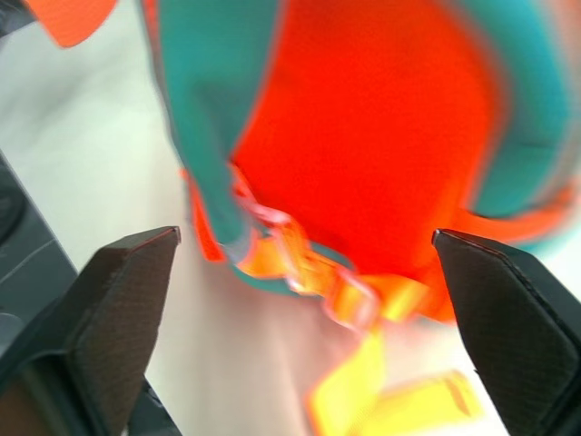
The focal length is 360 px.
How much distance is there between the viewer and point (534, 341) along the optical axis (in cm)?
6.2

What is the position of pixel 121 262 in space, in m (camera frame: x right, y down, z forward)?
(-0.032, 0.009, 0.069)

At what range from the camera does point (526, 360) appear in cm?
6.4

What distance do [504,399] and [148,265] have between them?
7.8 cm

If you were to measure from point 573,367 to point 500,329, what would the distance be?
15 millimetres

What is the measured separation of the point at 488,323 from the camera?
7.4 centimetres

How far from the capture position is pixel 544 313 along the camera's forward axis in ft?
0.198

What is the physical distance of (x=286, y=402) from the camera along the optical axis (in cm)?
19.0

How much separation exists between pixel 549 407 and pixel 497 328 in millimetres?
15

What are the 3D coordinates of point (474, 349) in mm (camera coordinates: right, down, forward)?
(42, 30, 80)

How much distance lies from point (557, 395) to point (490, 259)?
2.7 cm

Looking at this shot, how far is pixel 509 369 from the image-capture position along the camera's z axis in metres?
0.068

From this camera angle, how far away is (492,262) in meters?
0.074

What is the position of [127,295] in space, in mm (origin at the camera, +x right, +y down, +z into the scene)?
(-31, 15, 70)

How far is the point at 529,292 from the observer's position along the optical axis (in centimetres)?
6.4

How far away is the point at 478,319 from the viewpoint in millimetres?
79
